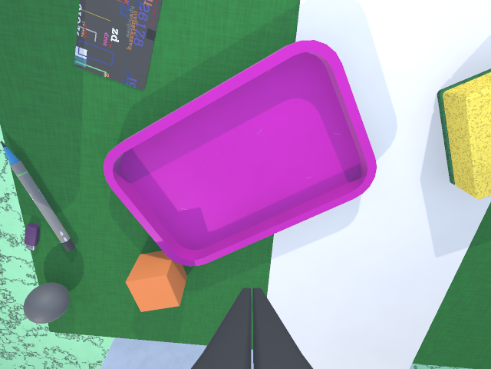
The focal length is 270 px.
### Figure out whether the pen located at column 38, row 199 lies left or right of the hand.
left

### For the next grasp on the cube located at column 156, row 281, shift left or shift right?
left

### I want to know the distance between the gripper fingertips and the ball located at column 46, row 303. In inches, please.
10.8 inches

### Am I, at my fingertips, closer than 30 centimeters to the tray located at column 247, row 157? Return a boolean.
true

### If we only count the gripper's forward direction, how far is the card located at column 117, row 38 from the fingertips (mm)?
152 millimeters

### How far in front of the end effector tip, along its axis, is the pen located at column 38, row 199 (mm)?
142 millimeters

